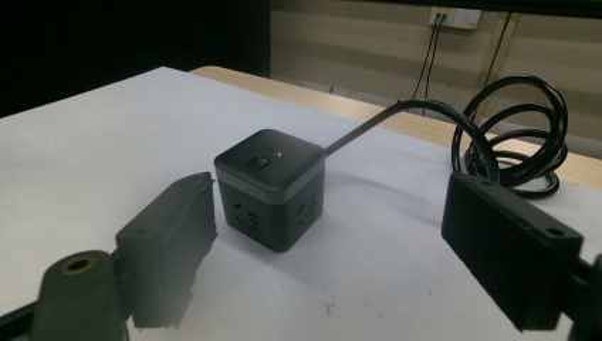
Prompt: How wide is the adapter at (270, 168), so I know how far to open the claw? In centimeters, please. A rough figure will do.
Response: Roughly 7 centimeters

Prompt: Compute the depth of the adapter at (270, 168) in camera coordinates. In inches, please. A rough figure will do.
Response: Roughly 8 inches

